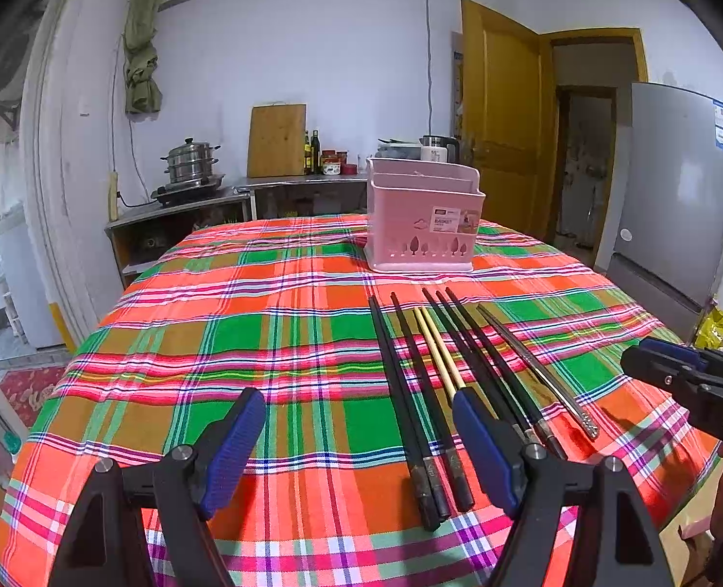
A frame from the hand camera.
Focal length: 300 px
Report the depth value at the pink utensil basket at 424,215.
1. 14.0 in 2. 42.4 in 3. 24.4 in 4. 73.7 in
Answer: 1. 14.0 in
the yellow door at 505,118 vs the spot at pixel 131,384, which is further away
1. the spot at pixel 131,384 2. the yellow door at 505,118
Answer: 2. the yellow door at 505,118
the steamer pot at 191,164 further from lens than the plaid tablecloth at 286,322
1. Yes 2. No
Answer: 1. Yes
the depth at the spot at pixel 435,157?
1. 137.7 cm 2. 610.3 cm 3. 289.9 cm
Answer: 1. 137.7 cm
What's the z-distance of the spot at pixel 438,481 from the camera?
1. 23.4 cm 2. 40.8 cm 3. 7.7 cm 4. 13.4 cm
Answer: 4. 13.4 cm
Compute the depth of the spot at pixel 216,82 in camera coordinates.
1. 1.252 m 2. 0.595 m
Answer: 1. 1.252 m
